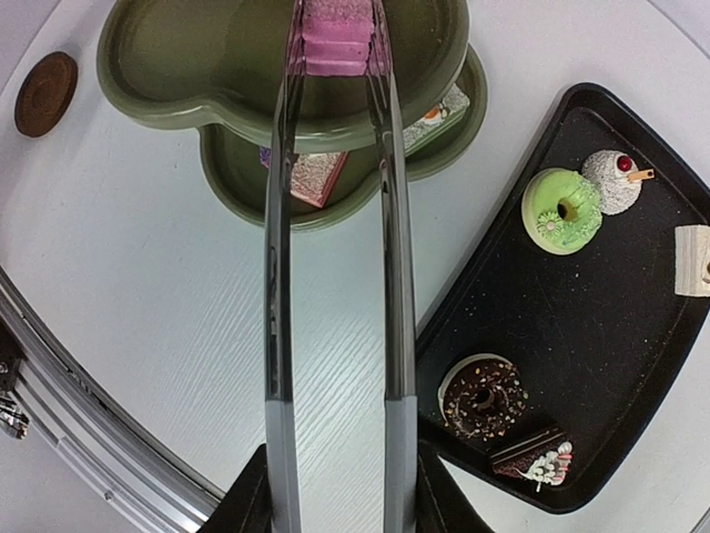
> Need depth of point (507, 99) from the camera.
Around 29.0 cm.
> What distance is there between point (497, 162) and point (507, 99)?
Straight line: 6.1 cm.
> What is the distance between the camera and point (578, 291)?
Somewhere near 28.5 cm.
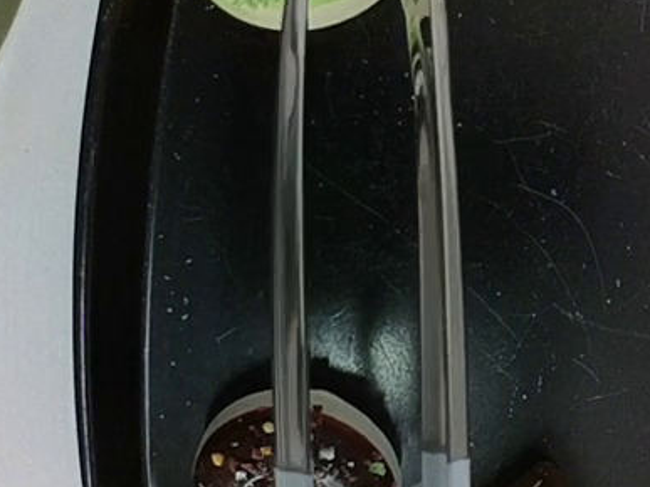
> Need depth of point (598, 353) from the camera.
Around 17.8 cm.
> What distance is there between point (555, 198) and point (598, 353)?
Straight line: 5.6 cm.
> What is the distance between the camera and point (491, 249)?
Somewhere near 17.5 cm.
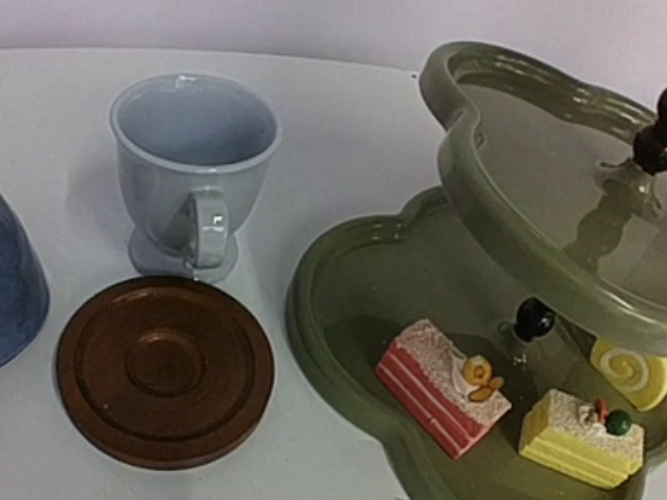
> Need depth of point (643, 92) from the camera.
Around 71.9 cm.
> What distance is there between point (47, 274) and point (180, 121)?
Straight line: 11.5 cm.
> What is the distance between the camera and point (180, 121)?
Somewhere near 31.0 cm.
